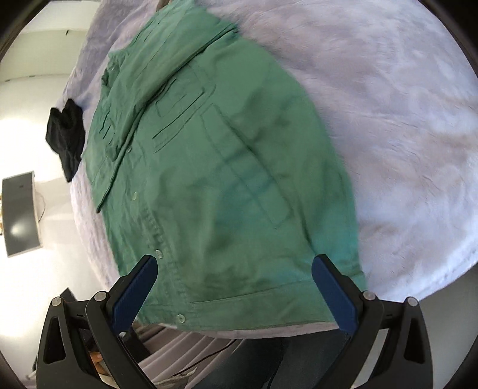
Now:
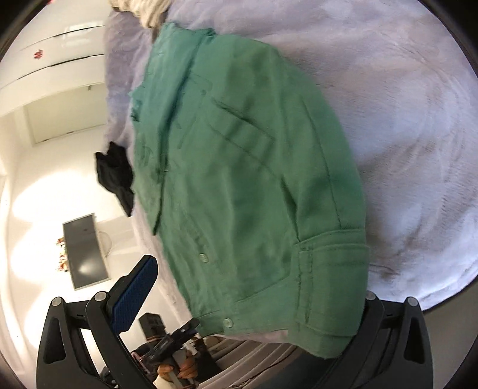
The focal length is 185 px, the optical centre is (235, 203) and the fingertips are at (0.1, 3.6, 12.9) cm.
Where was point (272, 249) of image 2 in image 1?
[247, 269]
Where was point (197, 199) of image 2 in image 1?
[168, 201]
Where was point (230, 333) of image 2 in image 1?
[182, 327]
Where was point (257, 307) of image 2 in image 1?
[219, 310]
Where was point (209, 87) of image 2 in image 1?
[212, 89]
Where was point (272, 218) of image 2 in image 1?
[250, 245]
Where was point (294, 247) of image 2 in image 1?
[272, 273]
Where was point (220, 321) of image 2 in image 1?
[170, 314]
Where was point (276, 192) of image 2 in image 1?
[261, 225]
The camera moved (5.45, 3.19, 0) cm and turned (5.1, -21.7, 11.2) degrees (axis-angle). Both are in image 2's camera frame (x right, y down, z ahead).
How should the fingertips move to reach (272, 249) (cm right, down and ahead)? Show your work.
Same point in image 1: (247, 269)
Lens distortion: small
Corrected for the turn = (247, 269) rotated by (-5.1, 21.7, -11.2) degrees = (342, 286)
Parallax in x = 342 - 272 = 70 px
Pixels from centre = 342 - 235 = 107 px
Depth = (focal length * move right - pixels from centre * move ahead) / parallax = (185 * 5.45 - 107 * 0) / 70 = (1008.25 - 0) / 70 = 1008.25 / 70 = 14.4 cm
Right of the camera = (x - centre x) * depth / focal length = (272 - 235) * 14.4 / 185 = 2.9 cm
Down from the camera = (y - centre y) * depth / focal length = (249 - 203) * 14.4 / 185 = 3.6 cm
Offset = (right, down, depth) - fingertips = (2.9, 3.6, 14.4) - (0.1, 3.6, 12.9) = (2.8, 0.0, 1.5) cm
Between the fingers? maybe
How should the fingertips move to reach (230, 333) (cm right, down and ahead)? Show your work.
Same point in image 1: (182, 327)
Lens distortion: too large to triangulate
Depth: about 23.6 cm
Right of the camera: about -0.8 cm
Down from the camera: about 20.1 cm
Offset = (right, down, depth) - fingertips = (-0.8, 20.1, 23.6) - (0.1, 3.6, 12.9) = (-0.9, 16.5, 10.7) cm
Between the fingers? no
